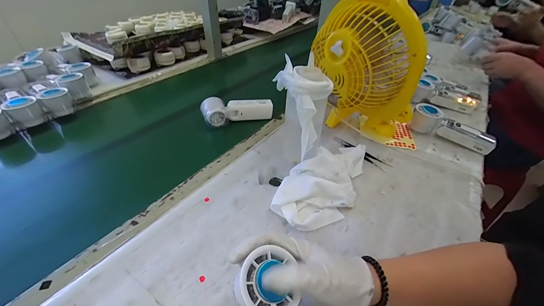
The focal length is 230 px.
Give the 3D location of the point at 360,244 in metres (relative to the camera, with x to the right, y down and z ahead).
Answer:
(0.125, 0.129, 0.331)

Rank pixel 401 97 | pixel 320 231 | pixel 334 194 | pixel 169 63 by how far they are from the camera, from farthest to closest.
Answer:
pixel 169 63, pixel 401 97, pixel 334 194, pixel 320 231

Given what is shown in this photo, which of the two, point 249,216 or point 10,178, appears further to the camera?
point 10,178

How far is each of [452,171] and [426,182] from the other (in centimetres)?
7.3

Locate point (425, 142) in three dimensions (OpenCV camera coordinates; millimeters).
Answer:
(348, -25, 534)

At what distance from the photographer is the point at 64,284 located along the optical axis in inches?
11.50

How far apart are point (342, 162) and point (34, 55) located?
941 millimetres

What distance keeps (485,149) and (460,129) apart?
0.210 feet

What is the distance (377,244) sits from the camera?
334 mm

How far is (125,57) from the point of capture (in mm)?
726

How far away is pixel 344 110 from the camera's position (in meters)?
0.515

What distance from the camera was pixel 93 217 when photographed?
26.06 inches

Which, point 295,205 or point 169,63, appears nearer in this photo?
point 295,205

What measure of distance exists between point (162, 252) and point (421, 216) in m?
0.390

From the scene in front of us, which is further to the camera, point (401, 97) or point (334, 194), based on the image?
point (401, 97)

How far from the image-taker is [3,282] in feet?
1.581

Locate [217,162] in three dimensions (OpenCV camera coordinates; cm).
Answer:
(-10.8, 2.0, 46.4)

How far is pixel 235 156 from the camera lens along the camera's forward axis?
0.476 metres

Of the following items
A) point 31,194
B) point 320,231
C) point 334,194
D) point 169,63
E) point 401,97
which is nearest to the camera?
point 320,231

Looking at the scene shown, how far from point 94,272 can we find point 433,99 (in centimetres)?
82.0

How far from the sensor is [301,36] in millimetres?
1285

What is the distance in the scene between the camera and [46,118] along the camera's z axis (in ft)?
1.811

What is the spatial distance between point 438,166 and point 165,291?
0.511 metres
